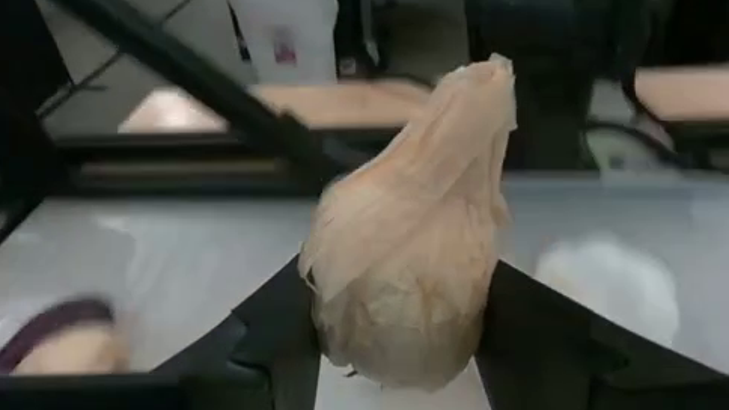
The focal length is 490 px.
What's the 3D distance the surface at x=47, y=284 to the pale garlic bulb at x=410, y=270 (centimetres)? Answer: ~28.6 centimetres
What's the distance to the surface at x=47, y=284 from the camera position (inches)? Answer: ~11.3 inches
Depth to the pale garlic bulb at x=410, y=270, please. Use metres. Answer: ~0.083 metres
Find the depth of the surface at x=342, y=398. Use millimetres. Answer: ~218 millimetres
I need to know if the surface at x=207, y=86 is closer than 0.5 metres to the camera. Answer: yes
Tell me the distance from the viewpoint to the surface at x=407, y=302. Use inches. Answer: ~3.2 inches
